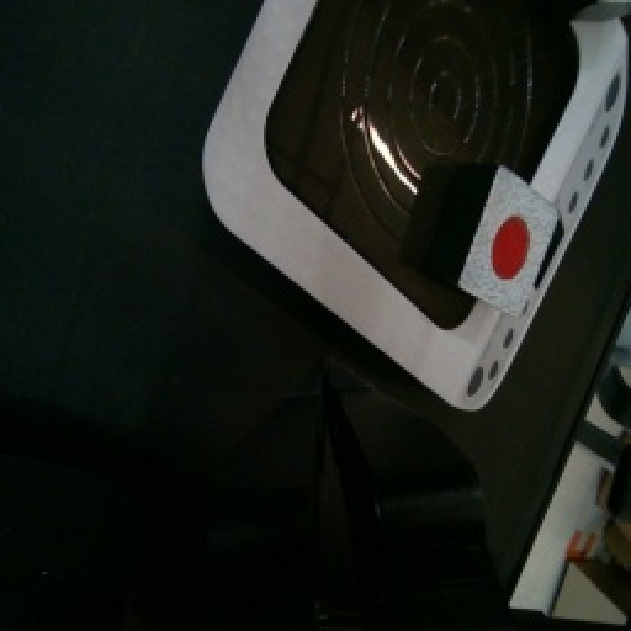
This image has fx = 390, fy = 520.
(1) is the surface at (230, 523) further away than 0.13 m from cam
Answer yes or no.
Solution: No
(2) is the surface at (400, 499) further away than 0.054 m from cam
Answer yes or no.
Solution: Yes
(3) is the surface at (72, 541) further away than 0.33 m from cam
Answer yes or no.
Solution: No
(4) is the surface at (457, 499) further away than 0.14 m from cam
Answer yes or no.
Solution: No
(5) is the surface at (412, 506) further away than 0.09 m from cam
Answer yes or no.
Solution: No
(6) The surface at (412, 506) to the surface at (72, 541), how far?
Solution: 14.0 cm
